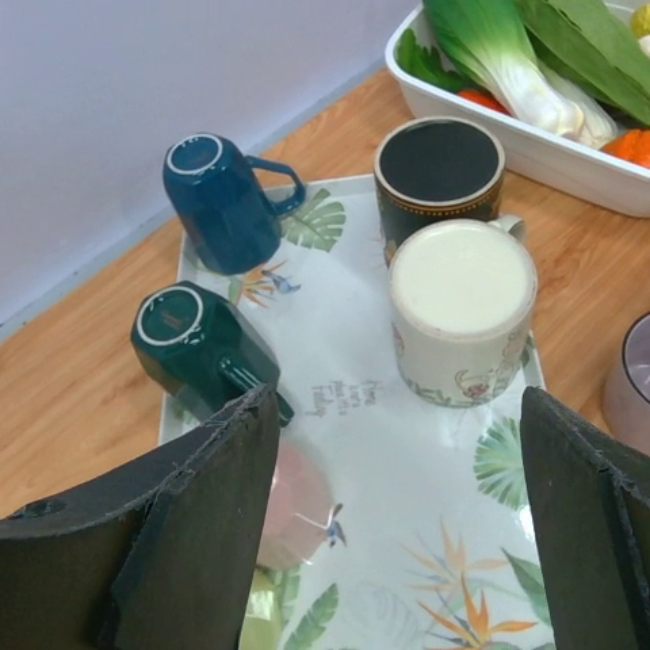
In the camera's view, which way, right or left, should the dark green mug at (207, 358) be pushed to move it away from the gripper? left
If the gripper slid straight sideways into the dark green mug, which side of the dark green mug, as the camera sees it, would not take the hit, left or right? left
